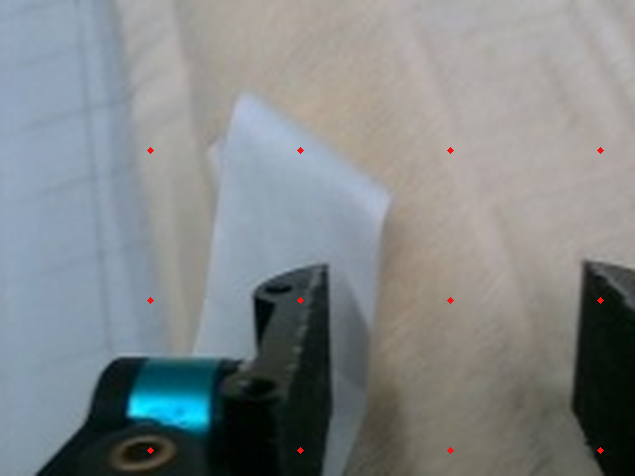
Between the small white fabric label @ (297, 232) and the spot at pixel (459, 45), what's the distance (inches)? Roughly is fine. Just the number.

2

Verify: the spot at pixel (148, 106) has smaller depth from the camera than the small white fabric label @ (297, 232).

no

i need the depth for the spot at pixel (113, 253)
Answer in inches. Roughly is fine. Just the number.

6

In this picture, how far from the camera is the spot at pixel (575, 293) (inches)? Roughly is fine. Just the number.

5

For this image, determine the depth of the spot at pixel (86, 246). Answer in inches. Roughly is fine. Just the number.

6

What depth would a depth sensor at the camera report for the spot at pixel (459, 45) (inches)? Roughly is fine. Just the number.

6

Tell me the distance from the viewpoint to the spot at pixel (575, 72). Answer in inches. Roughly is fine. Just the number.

6

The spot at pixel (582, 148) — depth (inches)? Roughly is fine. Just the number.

5

